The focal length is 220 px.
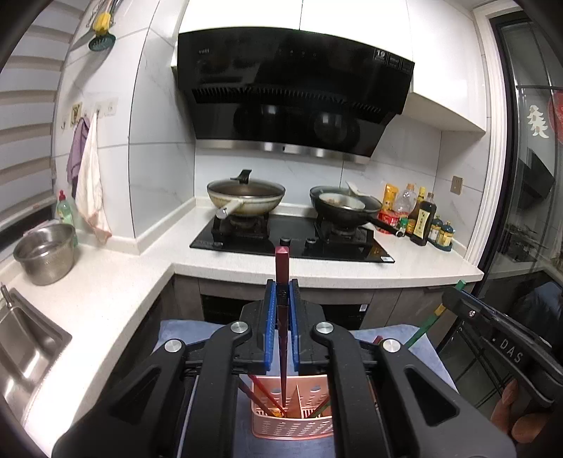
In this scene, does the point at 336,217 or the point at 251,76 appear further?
the point at 336,217

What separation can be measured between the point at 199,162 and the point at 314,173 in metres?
0.618

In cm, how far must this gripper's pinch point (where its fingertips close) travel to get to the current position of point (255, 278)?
51.5

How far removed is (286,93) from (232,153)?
445 millimetres

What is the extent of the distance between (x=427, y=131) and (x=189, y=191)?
143.4 centimetres

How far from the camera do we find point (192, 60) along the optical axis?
1.854ft

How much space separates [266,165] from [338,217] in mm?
490

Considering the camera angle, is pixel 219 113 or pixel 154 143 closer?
pixel 154 143

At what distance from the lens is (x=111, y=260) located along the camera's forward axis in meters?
0.536

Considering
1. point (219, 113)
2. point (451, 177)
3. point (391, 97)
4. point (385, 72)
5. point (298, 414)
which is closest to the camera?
point (298, 414)

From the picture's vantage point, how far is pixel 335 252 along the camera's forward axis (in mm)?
779

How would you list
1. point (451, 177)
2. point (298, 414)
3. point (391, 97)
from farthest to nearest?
point (451, 177) > point (391, 97) > point (298, 414)

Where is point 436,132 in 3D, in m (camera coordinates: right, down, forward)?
(0.972, -0.607, 1.008)

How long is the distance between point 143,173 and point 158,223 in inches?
8.34

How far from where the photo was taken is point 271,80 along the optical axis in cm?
64.6

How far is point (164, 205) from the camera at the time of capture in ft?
2.587

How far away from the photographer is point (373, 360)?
6.3cm

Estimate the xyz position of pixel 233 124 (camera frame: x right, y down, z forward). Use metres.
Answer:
(-0.223, -0.476, 0.889)

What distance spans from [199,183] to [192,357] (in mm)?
1167

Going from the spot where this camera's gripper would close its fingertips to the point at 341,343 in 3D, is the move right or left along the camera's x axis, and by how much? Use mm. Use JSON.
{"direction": "right", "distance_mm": 21}

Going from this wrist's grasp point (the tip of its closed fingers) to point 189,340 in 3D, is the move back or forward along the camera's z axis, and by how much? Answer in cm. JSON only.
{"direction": "forward", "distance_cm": 28.0}

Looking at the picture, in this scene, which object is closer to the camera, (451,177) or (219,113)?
(219,113)

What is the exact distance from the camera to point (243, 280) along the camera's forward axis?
2.060 ft

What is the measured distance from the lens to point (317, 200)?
2.800 ft

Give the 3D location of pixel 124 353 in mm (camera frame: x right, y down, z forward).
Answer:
(-344, 272, 320)

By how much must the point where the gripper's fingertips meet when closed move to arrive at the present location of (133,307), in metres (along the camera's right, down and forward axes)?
(-0.348, 0.150, 0.265)

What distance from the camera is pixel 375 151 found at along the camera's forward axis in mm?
1065
